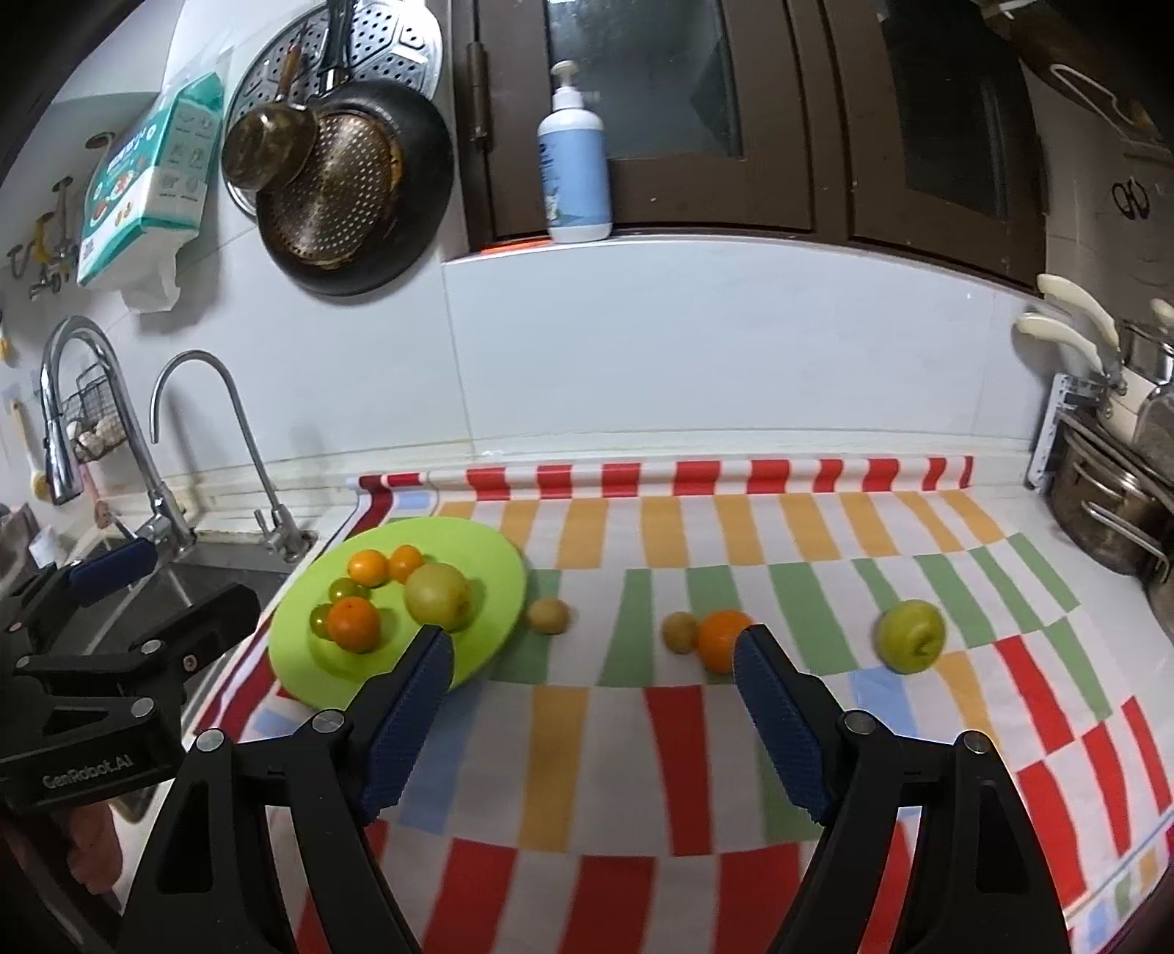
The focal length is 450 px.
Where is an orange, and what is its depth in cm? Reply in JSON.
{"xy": [719, 630], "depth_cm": 26.0}
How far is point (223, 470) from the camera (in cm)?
50.8
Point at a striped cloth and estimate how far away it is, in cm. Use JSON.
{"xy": [593, 796], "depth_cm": 20.6}
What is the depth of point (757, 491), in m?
0.44
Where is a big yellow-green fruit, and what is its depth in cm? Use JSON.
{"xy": [910, 634], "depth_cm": 22.5}
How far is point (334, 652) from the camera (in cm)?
29.2
